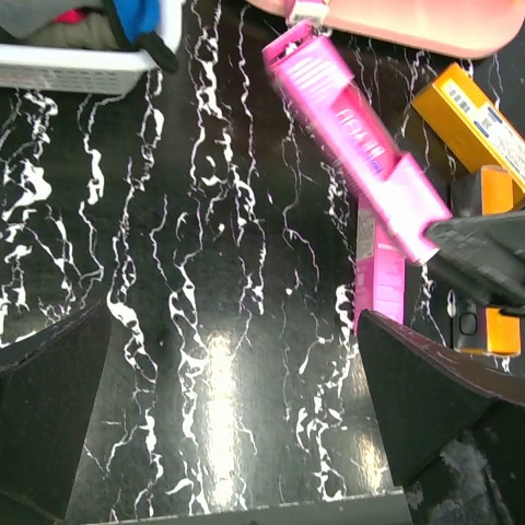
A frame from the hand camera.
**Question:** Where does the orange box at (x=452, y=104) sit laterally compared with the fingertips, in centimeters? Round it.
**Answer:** right 23

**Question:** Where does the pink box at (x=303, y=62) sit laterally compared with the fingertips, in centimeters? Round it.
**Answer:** right 4

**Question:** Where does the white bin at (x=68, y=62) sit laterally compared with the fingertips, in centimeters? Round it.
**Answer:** left 12

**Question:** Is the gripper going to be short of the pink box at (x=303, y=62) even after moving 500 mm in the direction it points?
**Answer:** No.

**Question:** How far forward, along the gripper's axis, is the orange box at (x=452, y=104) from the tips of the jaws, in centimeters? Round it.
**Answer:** 34

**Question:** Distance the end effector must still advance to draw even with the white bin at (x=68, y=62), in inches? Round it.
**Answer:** 9

